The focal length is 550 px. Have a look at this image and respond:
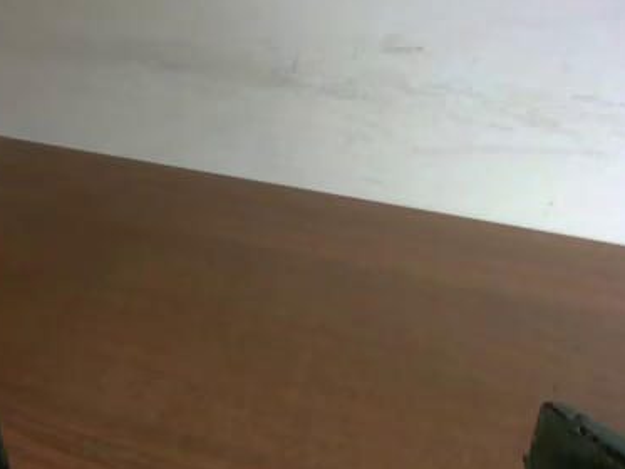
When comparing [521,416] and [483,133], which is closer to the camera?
[521,416]

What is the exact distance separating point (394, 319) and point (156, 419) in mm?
202

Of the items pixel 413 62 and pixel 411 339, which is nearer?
pixel 411 339

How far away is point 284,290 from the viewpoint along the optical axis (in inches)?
17.80

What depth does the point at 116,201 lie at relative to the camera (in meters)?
0.56

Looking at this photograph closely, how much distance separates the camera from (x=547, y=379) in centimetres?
39.3

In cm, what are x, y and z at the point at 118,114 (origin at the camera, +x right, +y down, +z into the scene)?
(-23.9, -14.7, 65.3)

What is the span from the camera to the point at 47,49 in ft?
2.07

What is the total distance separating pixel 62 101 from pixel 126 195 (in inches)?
7.16

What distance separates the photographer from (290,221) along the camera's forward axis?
0.57 m

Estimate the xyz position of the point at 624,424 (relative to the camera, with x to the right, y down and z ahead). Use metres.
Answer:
(0.200, 0.123, 0.361)

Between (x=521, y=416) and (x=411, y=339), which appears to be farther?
(x=411, y=339)

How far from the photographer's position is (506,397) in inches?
14.54

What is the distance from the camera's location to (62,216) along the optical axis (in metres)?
0.52

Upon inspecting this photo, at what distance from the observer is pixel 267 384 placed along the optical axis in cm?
35.1

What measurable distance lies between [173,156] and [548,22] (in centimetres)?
42.8

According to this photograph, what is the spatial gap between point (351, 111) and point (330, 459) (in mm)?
395
